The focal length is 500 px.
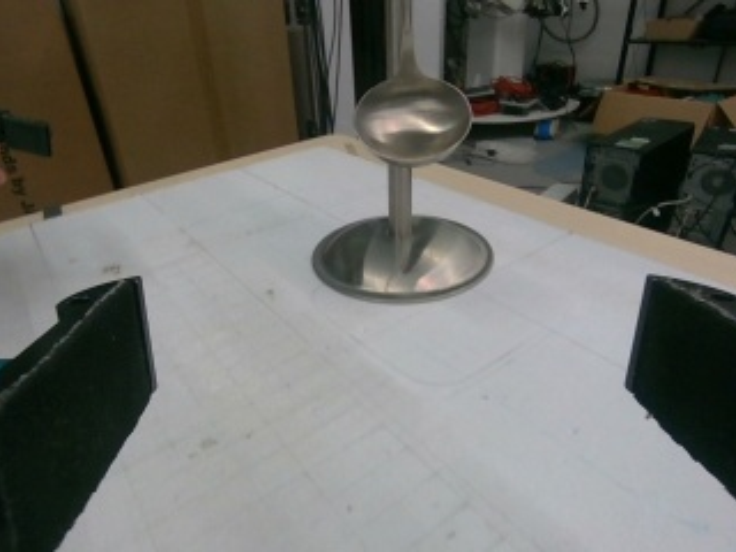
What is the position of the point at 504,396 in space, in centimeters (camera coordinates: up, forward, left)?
(-6.3, 26.7, -7.1)

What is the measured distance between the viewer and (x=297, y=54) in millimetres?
2081

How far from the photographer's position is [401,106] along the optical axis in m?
0.339

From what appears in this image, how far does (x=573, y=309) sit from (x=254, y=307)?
21.7cm

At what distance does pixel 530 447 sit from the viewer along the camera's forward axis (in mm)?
238

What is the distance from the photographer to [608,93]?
8.368 feet

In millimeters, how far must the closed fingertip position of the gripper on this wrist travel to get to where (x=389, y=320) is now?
222

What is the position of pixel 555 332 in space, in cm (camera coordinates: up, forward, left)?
(-3.4, 31.0, -11.3)

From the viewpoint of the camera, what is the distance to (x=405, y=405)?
26.6 cm

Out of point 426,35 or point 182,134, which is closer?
point 182,134

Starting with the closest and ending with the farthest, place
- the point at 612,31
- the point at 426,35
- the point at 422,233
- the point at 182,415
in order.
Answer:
1. the point at 182,415
2. the point at 422,233
3. the point at 426,35
4. the point at 612,31

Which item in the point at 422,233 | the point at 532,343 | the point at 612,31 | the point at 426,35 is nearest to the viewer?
the point at 532,343

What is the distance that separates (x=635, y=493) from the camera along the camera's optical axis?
216 millimetres

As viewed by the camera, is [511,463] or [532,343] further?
[532,343]

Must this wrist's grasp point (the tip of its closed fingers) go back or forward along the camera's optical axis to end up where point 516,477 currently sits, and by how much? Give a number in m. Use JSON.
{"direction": "forward", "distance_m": 0.113}

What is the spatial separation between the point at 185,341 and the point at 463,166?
8.083 ft

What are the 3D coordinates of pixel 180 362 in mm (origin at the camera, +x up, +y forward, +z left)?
(-55, 310, 120)

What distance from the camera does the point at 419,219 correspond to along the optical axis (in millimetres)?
437

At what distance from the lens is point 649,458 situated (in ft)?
0.754

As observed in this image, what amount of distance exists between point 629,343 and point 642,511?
0.366ft

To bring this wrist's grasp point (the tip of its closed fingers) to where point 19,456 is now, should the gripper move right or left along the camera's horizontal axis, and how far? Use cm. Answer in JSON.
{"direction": "left", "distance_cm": 4.1}

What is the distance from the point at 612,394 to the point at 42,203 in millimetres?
1938

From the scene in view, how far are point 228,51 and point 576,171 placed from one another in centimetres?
167.5

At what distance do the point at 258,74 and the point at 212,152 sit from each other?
0.351 m

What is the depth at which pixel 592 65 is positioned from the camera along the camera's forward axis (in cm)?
320.5

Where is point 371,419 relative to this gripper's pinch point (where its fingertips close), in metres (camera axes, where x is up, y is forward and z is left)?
(-0.066, 0.146, 0.000)

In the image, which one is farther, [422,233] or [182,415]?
[422,233]
